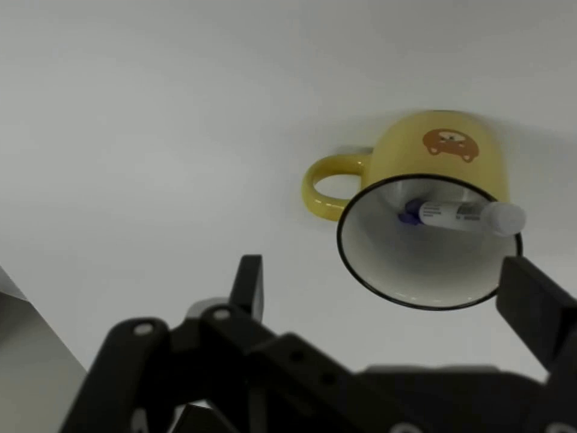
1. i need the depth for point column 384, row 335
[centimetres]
Approximately 44.8 cm.
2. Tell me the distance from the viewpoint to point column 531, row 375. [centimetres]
Somewhere near 42.0 cm.
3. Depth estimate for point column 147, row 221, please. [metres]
It's 0.447 m away.
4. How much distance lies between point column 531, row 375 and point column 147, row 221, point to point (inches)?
16.0 in
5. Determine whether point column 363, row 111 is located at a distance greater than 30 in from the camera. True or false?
False
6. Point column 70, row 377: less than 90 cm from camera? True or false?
False
